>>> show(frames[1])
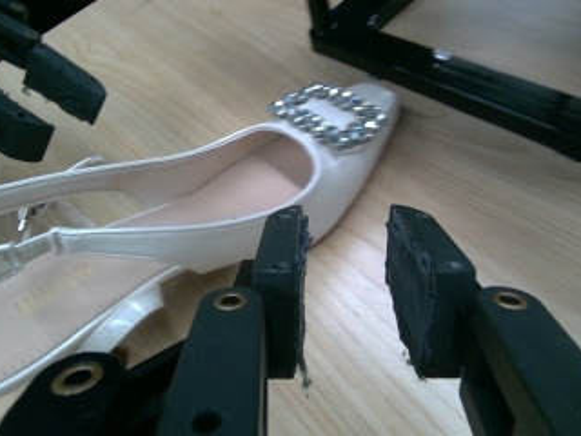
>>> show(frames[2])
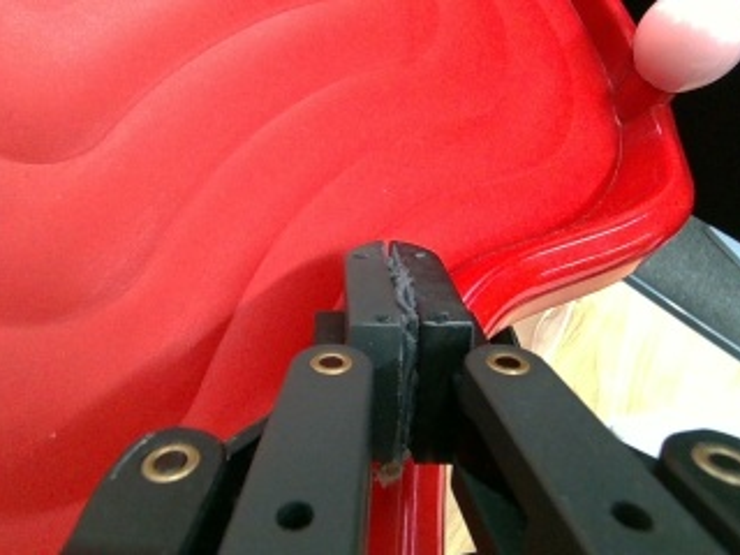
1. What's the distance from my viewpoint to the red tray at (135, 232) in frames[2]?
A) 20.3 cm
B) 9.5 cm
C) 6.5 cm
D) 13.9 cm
B
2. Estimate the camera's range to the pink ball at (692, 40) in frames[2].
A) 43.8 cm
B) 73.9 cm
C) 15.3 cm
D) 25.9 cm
C
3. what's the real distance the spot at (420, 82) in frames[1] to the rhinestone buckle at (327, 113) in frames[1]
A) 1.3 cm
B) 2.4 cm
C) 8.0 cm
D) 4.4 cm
C
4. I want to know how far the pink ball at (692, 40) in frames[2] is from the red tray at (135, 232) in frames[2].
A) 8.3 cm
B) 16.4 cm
B
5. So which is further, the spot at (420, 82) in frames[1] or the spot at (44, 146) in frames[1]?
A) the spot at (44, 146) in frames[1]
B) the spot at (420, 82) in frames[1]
B
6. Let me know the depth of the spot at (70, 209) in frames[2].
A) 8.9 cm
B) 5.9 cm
A
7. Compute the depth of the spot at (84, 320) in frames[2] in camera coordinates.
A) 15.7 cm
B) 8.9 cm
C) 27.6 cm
B
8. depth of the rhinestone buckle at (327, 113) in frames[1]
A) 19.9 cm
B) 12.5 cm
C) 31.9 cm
A
